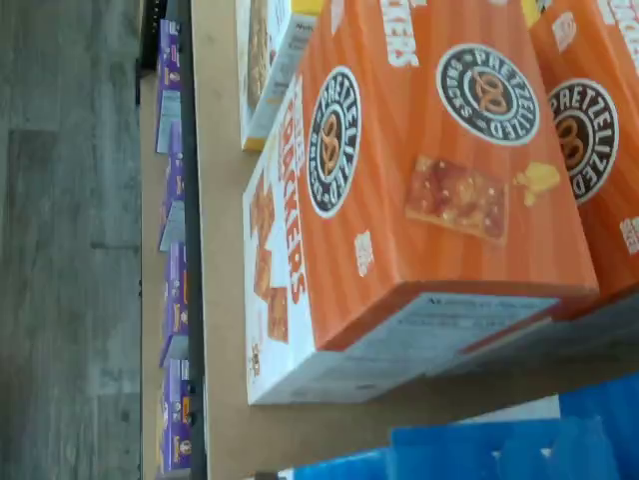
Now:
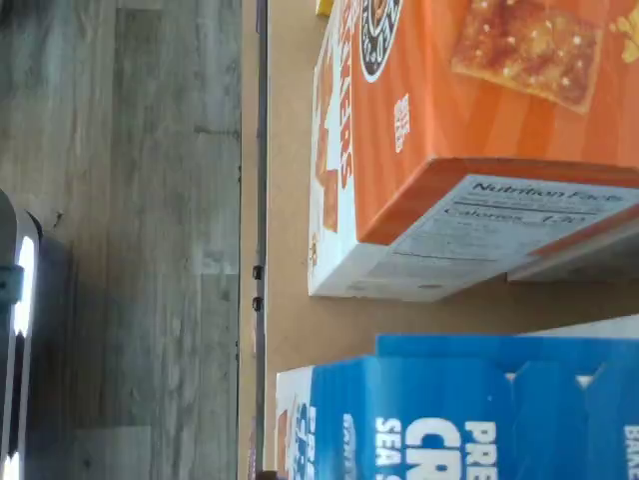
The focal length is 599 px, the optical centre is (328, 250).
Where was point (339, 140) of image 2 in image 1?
[287, 261]
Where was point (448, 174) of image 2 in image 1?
[408, 293]
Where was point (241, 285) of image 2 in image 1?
[143, 403]
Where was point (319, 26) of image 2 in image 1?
[247, 160]
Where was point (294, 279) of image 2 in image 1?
[234, 390]
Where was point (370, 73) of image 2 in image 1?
[324, 211]
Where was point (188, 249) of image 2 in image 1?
[83, 369]
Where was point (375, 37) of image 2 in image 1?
[327, 183]
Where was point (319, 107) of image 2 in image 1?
[256, 230]
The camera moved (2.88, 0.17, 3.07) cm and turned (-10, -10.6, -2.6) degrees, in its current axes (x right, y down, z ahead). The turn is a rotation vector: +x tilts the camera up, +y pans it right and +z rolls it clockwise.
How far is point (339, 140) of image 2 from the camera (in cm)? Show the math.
Match in image 1: (287, 261)
Lens distortion: small
With the camera's turn undone = (287, 261) rotated by (10, 10.6, 2.6) degrees = (401, 156)
Disparity in x = 401 − 339 = 62 px
Pixels from centre = 401 − 328 = 73 px
Depth = (focal length × move right − pixels from centre × move ahead) ÷ disparity = (599 × 2.88 − 73 × 3.07) ÷ 62 = (1725.12 − 224.11) ÷ 62 = 1501.01 ÷ 62 = 24.2 cm
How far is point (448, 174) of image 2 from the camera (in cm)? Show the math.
Match in image 1: (408, 293)
Lens distortion: small
With the camera's turn undone = (408, 293) rotated by (10, 10.6, 2.6) degrees = (526, 194)
Disparity in x = 526 − 448 = 78 px
Pixels from centre = 526 − 328 = 198 px
Depth = (focal length × move right − pixels from centre × move ahead) ÷ disparity = (599 × 2.88 − 198 × 3.07) ÷ 78 = (1725.12 − 607.86) ÷ 78 = 1117.26 ÷ 78 = 14.3 cm
